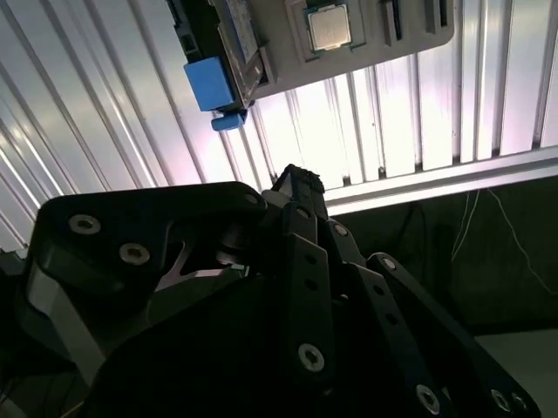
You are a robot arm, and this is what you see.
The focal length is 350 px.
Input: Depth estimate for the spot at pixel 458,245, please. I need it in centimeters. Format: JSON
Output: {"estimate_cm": 143.3}
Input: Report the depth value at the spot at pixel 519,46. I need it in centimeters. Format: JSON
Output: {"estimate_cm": 31.3}
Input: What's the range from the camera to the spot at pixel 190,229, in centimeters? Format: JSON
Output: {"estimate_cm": 9.6}
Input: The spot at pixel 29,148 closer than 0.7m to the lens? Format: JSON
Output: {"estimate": true}
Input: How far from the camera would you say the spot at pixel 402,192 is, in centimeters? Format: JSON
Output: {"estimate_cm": 39.9}
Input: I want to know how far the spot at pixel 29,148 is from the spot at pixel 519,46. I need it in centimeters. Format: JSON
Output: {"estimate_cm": 52.0}
